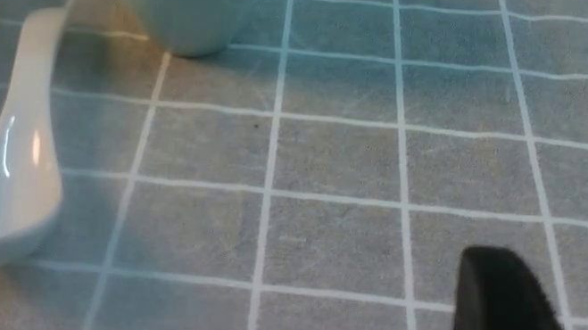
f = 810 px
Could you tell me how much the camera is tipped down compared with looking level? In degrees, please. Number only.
48
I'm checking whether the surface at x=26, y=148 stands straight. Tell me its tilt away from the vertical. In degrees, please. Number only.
77
